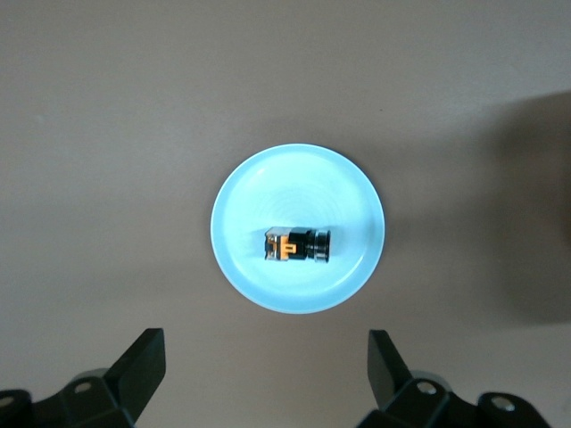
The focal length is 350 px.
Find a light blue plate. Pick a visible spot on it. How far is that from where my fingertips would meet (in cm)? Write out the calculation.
Where the fingertips would meet: at (266, 348), depth ≈ 16.4 cm
Light blue plate: at (290, 185), depth ≈ 37.7 cm
Ahead = object depth - fingertip depth = 37.7 - 16.4 = 21.3 cm
Right of the fingertips ≈ 1.3 cm
Down from the fingertips ≈ -9.8 cm
Straight-line distance = sqrt(ahead^2 + right^2 + down^2) = sqrt(21.3^2 + 1.3^2 + (-9.8)^2) = 23.5 cm
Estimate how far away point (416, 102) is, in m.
0.360
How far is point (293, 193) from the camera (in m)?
0.379
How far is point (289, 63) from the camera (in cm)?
35.8
